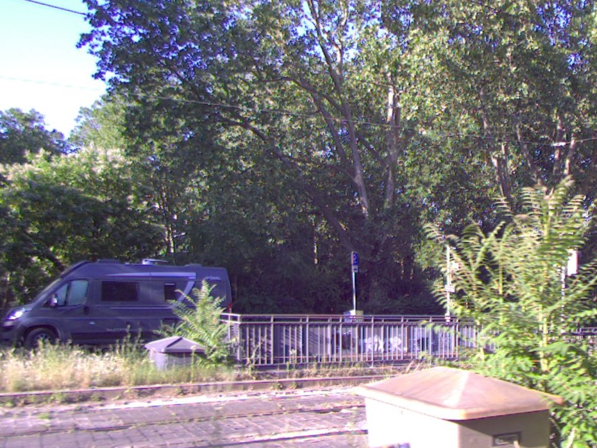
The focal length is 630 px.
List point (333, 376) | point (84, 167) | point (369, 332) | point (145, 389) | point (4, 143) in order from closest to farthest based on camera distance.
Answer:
1. point (145, 389)
2. point (333, 376)
3. point (369, 332)
4. point (84, 167)
5. point (4, 143)

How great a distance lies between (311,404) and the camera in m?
9.26

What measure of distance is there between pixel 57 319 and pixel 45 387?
8.12m

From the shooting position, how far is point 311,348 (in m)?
14.5

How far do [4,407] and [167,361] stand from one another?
2.65 metres

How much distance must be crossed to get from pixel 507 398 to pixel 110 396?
7.63 meters

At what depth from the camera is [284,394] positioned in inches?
395

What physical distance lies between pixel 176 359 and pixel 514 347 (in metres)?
7.82

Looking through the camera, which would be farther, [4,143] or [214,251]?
[4,143]

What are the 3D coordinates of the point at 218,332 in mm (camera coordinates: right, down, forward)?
(-1501, 2027, 12426)

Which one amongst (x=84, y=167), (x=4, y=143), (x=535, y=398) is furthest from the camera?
(x=4, y=143)

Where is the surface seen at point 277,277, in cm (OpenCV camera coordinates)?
(-84, 223, 2739)

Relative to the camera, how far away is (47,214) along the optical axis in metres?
49.9

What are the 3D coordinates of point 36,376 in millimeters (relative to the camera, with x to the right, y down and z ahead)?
(-3961, 2276, 10254)

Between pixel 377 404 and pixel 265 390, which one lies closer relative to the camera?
pixel 377 404

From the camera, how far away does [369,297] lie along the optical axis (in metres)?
29.3

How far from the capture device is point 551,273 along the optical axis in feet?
13.9

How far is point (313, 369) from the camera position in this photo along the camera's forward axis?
11.8 meters

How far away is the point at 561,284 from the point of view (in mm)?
4233

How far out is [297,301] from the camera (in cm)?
2801

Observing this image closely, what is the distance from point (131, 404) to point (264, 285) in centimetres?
1745

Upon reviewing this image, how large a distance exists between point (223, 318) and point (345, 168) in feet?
63.5
